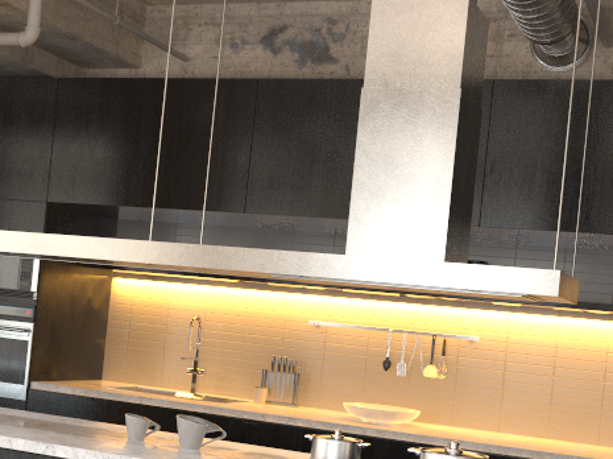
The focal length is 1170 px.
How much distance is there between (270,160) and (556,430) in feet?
8.17

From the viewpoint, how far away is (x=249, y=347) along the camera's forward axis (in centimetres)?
829

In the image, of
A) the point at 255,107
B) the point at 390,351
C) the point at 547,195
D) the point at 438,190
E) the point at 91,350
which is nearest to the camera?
the point at 438,190

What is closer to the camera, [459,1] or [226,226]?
[459,1]

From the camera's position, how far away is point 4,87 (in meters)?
8.01

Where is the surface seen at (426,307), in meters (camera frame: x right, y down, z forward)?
(0.79, 0.53, 7.90)

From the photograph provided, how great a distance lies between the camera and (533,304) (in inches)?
287

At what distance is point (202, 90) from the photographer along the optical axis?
7.50 meters

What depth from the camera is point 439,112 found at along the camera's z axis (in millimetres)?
4414

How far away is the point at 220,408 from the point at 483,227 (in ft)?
6.38

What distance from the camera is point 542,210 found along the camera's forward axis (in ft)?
22.0

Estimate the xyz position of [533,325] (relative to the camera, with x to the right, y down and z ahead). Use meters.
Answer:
(1.44, 0.62, 7.66)

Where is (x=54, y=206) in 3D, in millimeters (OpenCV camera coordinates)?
(-1720, -162, 7899)

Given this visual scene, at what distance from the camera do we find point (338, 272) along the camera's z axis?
4.40 meters

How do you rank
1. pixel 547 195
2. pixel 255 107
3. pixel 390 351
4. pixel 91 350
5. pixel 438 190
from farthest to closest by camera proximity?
pixel 91 350 → pixel 390 351 → pixel 255 107 → pixel 547 195 → pixel 438 190

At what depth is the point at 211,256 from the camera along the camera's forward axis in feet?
15.0

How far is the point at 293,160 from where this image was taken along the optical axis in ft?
23.8

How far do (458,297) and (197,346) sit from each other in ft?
6.33

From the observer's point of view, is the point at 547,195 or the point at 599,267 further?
the point at 599,267

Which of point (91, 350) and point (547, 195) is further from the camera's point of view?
point (91, 350)

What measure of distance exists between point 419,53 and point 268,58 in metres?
4.12

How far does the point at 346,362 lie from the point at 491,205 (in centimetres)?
179

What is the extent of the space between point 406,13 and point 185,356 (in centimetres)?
449
